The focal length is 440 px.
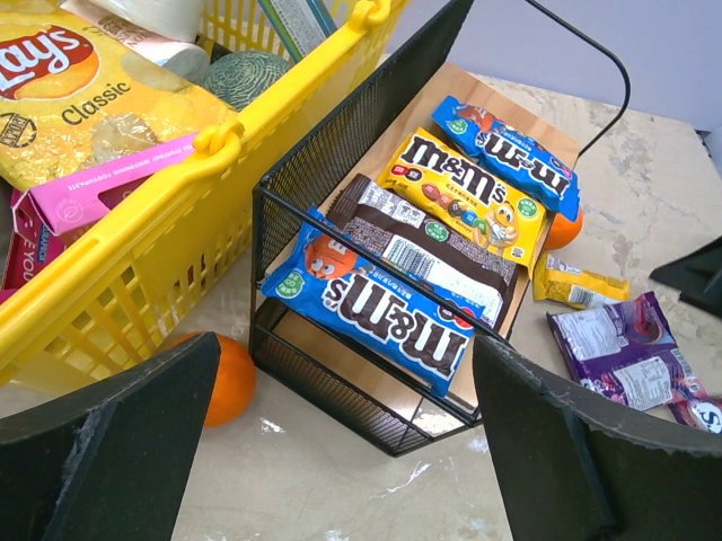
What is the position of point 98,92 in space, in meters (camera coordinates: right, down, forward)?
(-0.196, -0.132, 0.316)

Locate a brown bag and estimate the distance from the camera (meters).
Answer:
[429, 254], 0.280 meters

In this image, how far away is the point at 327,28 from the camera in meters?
0.409

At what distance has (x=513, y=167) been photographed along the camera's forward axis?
1.090 feet

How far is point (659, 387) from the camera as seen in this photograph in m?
0.478

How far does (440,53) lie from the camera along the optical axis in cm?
36.6

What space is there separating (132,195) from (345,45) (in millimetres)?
167

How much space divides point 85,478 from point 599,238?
25.66 inches

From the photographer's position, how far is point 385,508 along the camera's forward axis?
0.374 metres

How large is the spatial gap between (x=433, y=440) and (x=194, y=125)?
0.298 m

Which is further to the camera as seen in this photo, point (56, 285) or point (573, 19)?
point (573, 19)

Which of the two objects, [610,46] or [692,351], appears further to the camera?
[610,46]

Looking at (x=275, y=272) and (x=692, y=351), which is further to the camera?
(x=692, y=351)

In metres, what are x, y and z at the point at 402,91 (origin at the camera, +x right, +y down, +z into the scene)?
(0.025, -0.135, 0.323)

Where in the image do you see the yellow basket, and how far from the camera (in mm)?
(214, 148), 199 mm

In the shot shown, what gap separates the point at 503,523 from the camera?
0.395 metres

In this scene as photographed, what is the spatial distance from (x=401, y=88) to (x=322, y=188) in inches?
3.94

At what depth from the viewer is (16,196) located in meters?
0.303

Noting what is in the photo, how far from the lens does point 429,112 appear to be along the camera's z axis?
36.8cm
